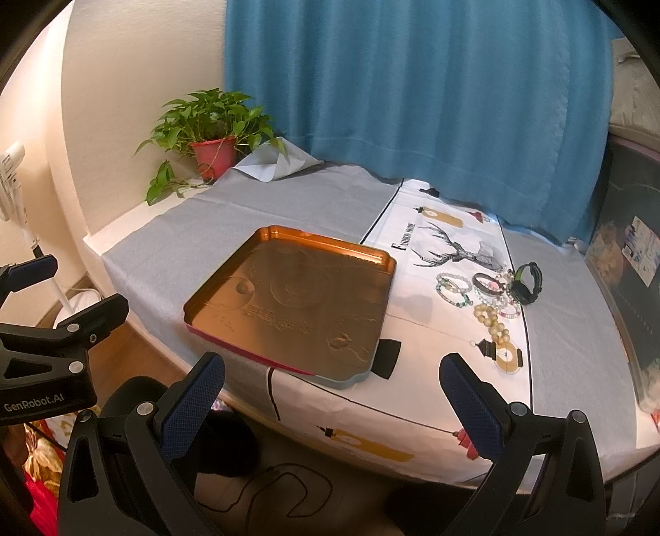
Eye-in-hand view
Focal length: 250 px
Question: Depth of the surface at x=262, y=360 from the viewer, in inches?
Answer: 10.3 in

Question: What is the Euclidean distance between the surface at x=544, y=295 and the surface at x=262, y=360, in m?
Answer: 0.519 m

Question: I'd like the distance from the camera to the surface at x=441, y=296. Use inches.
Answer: 14.3 in

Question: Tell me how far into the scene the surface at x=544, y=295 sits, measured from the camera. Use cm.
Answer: 37.5 cm

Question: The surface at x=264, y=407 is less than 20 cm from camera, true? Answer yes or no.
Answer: no

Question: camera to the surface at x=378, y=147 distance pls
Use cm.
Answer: 67.1 cm

